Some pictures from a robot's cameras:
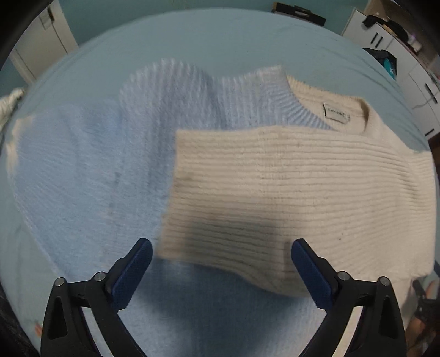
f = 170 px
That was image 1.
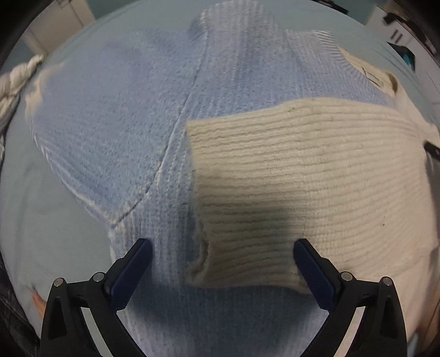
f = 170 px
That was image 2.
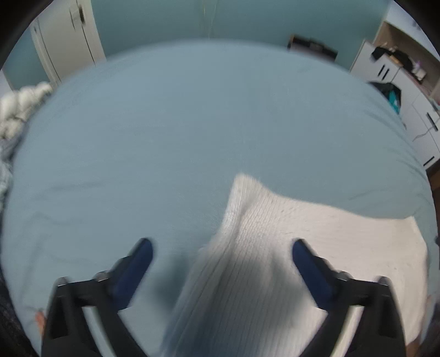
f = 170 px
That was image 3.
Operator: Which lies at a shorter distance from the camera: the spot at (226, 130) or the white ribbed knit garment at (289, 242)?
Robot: The white ribbed knit garment at (289, 242) is in front.
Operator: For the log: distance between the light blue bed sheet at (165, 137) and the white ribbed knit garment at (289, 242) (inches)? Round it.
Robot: I'd say 8 inches.
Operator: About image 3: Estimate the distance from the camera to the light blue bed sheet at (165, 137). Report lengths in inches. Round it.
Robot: It's 9 inches away.
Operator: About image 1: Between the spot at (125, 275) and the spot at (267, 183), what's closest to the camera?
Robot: Closer: the spot at (125, 275)
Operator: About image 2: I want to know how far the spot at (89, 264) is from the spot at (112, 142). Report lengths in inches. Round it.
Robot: Looks like 5 inches.
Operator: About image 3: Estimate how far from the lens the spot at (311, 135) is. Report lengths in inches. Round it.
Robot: 9 inches.
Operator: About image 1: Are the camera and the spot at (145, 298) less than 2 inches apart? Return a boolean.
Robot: false
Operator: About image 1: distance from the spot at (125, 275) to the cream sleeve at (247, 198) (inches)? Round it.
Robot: It comes to 4 inches.
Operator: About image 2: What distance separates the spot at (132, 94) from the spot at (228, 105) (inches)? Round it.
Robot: Around 5 inches, point to point.
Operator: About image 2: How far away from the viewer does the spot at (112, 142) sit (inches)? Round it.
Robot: Maybe 6 inches.
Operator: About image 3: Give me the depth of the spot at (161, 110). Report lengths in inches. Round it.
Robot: I'd estimate 10 inches.
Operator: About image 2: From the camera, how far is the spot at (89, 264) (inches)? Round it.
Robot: Roughly 5 inches from the viewpoint.
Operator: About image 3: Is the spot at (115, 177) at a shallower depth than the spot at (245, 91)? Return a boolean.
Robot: true
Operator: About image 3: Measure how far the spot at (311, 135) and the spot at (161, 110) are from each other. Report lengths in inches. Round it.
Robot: 10 inches
